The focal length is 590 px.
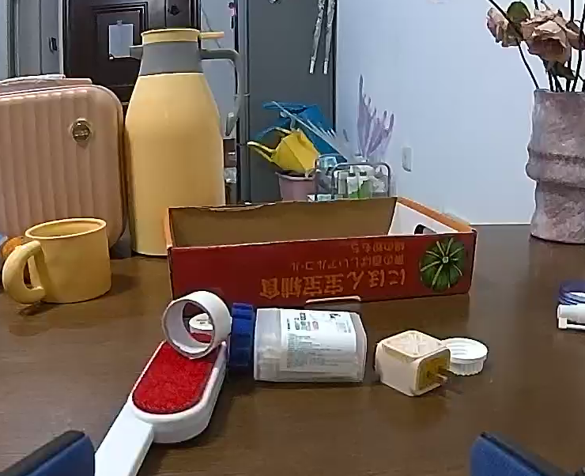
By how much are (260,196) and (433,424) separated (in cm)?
311.6

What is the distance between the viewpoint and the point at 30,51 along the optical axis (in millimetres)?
4012

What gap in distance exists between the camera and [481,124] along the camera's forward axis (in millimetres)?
1639

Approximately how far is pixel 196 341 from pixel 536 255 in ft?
1.850

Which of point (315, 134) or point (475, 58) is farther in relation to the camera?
point (315, 134)

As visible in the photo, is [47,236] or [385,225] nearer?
[47,236]

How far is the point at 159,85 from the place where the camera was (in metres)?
0.767

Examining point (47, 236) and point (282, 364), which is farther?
point (47, 236)

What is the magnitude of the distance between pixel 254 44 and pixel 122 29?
204.9 cm

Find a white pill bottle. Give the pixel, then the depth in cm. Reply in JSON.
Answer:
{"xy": [303, 345], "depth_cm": 42.7}

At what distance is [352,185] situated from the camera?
91.55 inches

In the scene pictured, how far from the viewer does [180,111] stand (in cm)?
76.9

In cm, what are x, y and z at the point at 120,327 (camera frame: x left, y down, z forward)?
(16.7, 8.6, 55.3)

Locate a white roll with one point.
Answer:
(194, 323)

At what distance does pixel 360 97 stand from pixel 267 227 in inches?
86.87

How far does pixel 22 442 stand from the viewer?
0.352m

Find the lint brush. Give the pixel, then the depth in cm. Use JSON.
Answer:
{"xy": [161, 409], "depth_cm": 35.1}

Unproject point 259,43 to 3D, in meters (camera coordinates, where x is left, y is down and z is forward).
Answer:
(0.184, -1.118, 3.257)

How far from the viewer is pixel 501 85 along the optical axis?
150.6 centimetres

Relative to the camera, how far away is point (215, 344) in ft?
1.351
